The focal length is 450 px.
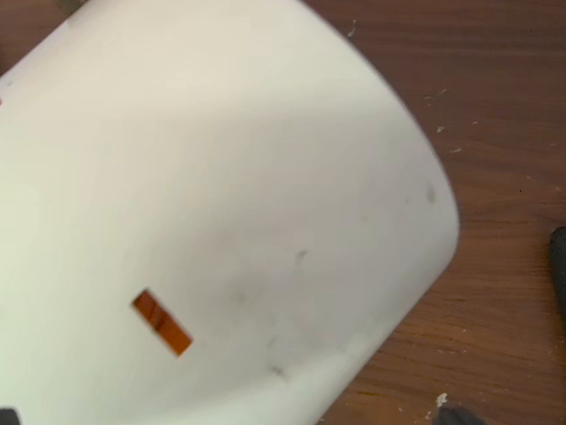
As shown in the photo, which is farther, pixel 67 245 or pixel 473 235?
pixel 473 235

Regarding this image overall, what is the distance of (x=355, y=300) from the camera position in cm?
17.0

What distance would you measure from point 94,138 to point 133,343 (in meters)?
0.067

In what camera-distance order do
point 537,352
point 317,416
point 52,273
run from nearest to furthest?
1. point 52,273
2. point 317,416
3. point 537,352

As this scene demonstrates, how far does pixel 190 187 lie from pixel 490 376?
0.989 feet

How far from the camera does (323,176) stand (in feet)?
0.516

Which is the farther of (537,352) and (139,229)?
(537,352)

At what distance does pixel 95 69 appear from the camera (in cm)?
15.8

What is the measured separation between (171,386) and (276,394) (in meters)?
0.038

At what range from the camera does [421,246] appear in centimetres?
18.2

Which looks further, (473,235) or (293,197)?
(473,235)

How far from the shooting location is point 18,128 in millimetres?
152

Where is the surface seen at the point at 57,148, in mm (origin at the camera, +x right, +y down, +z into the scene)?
(-81, -21, 147)

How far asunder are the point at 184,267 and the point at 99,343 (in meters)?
0.034

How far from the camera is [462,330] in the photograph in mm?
372

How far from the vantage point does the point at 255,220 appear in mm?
150

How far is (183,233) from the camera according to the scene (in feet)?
0.474

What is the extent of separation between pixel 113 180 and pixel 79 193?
0.041ft

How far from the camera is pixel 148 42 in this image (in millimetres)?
159

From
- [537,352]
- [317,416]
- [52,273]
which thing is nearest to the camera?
[52,273]

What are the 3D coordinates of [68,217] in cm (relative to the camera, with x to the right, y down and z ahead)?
(-7.2, 0.2, 14.1)

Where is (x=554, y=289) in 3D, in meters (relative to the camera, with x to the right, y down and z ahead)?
(0.196, 0.052, 0.378)

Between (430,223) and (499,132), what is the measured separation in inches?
10.81
